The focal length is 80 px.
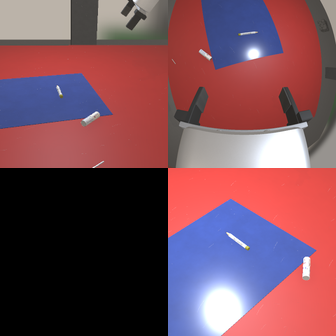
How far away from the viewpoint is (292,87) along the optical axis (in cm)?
45.7

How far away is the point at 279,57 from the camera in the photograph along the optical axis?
1.313 feet

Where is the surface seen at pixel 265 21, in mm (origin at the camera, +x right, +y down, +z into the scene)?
(82, -324, 345)

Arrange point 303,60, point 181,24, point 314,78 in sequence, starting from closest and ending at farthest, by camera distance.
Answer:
point 181,24, point 303,60, point 314,78

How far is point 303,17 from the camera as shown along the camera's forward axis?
15.94 inches

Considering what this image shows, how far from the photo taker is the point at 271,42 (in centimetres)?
37.2

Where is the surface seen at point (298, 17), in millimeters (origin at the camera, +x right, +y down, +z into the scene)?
(350, -463, 394)

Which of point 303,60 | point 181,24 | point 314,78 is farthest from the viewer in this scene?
point 314,78

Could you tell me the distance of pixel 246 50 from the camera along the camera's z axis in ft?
1.14

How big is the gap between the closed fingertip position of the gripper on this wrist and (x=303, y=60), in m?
0.51

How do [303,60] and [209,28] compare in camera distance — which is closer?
[209,28]

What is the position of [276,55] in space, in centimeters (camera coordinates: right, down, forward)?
(13.0, -14.4, 39.4)

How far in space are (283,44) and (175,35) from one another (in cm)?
57.5

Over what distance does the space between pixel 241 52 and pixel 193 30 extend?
26.7cm

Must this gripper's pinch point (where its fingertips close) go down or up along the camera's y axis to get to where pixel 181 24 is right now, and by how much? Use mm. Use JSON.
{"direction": "up", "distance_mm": 325}

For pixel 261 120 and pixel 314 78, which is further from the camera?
pixel 314 78

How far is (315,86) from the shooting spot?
53.4 cm

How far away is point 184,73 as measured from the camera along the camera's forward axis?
0.29m

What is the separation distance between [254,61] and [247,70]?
52 millimetres

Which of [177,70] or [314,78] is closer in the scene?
[177,70]

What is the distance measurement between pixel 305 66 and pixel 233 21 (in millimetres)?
494

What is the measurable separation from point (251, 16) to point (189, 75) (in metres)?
0.41

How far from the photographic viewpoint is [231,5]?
28.1 centimetres

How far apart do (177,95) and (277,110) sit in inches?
22.07

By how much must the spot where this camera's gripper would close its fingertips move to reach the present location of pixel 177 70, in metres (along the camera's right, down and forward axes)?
(-0.339, -0.075, 0.168)

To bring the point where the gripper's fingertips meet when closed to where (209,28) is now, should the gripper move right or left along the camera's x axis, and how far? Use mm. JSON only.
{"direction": "left", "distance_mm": 176}

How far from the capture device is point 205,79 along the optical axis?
0.33m
